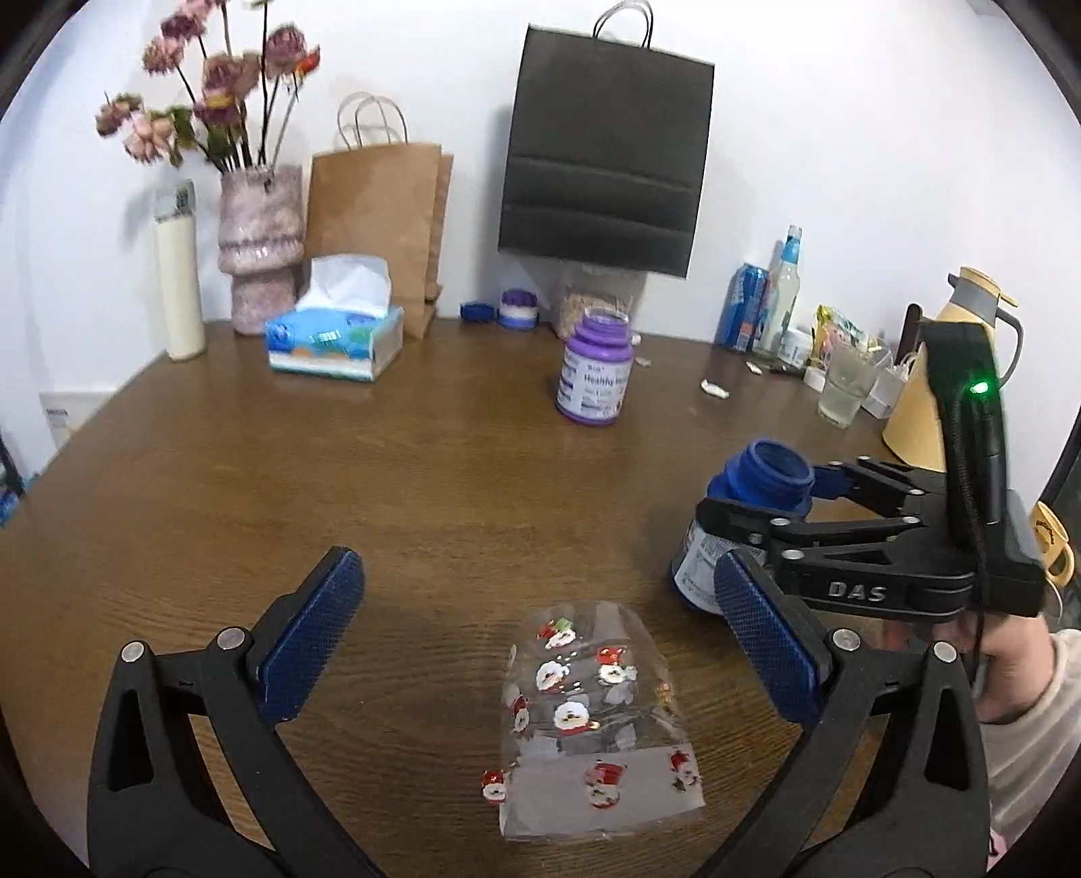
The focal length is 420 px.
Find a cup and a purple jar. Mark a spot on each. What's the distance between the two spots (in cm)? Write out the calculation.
Cup: at (850, 373), depth: about 45.6 cm
Purple jar: at (598, 354), depth: about 35.6 cm
Gap across the image: about 38.2 cm
Depth gap = 45.6 - 35.6 = 10.0 cm
Straight-line distance = sqrt(gap across the image^2 + depth gap^2) = sqrt(38.2^2 + 10.0^2) = 39.5 cm
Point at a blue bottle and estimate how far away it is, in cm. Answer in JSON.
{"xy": [767, 473], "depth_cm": 17.7}
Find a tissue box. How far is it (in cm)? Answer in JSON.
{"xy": [332, 342], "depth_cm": 37.7}
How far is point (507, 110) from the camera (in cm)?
46.6
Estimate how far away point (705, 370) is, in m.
0.581
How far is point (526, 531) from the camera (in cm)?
26.2
